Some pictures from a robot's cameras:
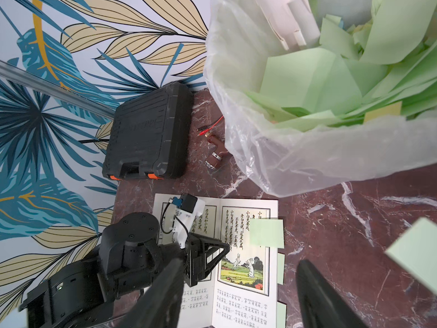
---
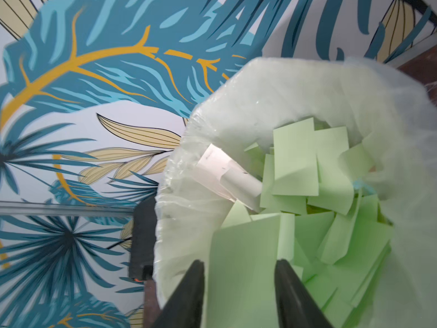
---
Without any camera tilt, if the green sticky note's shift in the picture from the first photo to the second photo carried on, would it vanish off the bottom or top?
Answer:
top
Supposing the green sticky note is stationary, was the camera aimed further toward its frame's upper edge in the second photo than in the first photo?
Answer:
no
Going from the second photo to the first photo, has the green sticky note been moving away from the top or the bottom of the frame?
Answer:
the top
